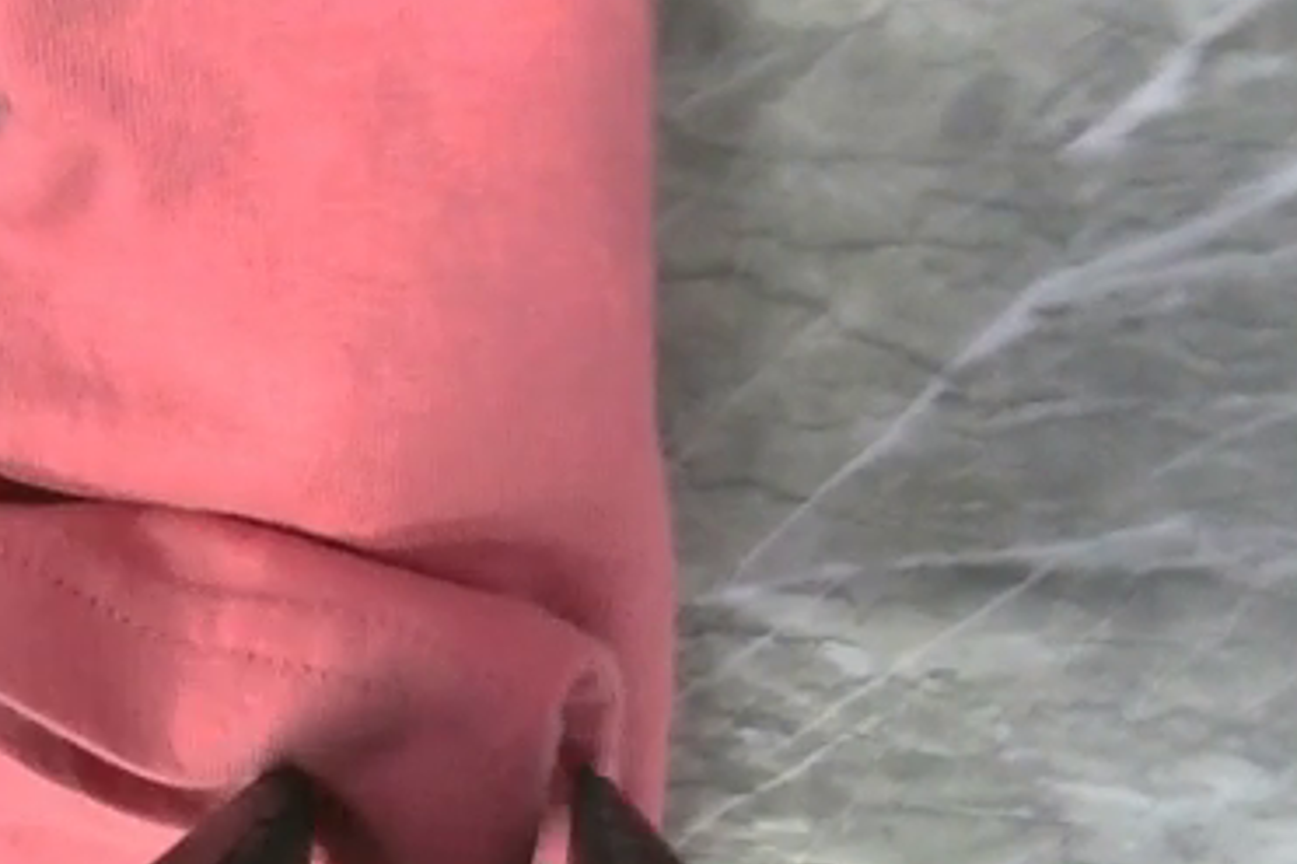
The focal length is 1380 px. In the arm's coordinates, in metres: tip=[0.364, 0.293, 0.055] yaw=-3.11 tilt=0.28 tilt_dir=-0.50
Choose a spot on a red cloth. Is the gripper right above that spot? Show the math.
Red cloth: at (15, 278)
Where the gripper would land: (432, 800)
Gap right in the image ≈ -0.045 m
Gap up in the image ≈ 0.049 m
Image right, in the arm's axes = (cos(yaw), sin(yaw)) = (cos(-3.11), sin(-3.11)) = (-1.000, -0.032)
Image up, in the arm's axes = (-sin(yaw), cos(yaw)) = (0.032, -1.000)
Move = gap right * image right + gap up * image up = -0.045 * (-1.000, -0.032) + 0.049 * (0.032, -1.000) = (0.047, -0.048) m
Target = tip + move = (0.364, 0.293) + (0.047, -0.048) = (0.411, 0.245) m
Length of the move = sqrt(0.047^2 + (-0.048)^2) = 0.067 m
Lined up (within 0.02 m)? 0.067 >= 0.02, so no
